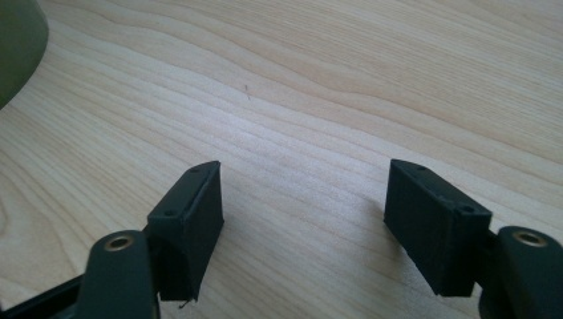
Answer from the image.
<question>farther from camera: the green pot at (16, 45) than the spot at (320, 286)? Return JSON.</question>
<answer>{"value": true}</answer>
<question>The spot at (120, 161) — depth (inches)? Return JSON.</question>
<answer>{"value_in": 4.7}</answer>
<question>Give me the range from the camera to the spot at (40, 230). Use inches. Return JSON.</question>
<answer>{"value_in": 4.1}</answer>
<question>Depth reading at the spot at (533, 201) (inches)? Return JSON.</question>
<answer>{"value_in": 4.3}</answer>
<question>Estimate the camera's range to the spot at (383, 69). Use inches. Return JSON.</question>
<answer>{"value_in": 5.8}</answer>
